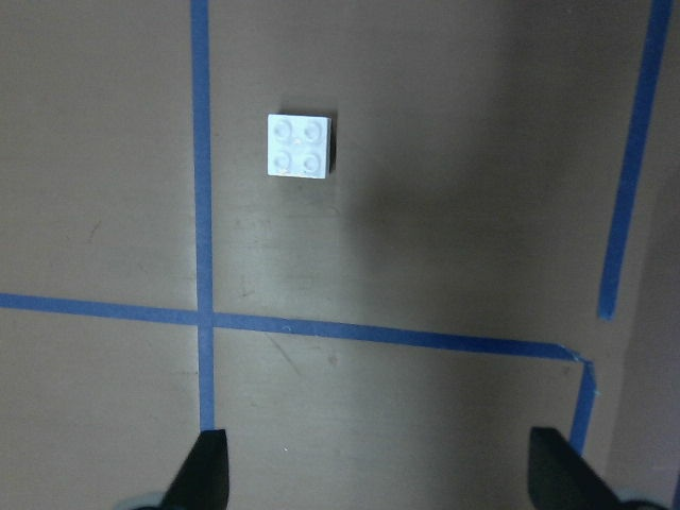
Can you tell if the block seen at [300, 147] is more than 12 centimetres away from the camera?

Yes.

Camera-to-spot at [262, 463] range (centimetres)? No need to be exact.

34 centimetres.

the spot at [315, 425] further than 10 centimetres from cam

Yes.

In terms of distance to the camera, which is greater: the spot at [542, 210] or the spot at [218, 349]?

The spot at [218, 349].

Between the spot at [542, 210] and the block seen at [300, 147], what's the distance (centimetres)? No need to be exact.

14 centimetres.

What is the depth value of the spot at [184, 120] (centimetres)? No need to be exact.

29 centimetres.

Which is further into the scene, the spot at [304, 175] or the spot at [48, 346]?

The spot at [48, 346].

